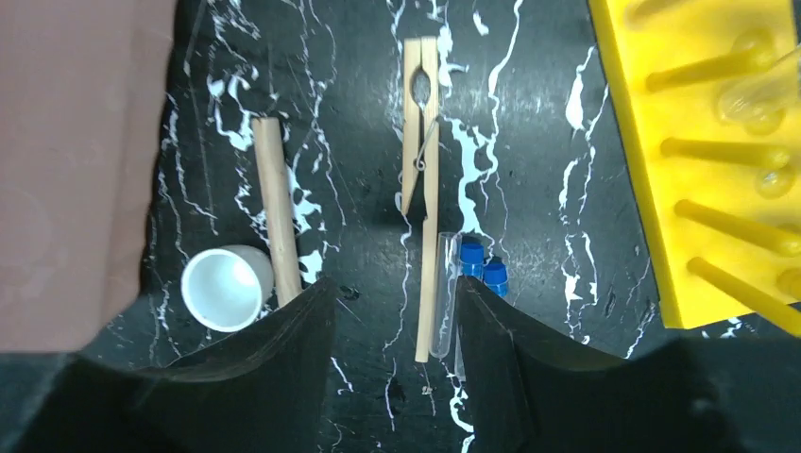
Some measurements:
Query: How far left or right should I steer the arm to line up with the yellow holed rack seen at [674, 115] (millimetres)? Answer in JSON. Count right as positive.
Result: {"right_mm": 192}
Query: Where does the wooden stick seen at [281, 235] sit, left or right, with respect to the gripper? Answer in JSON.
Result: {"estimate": "left"}
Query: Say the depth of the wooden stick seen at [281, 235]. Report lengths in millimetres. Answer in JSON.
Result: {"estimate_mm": 280}
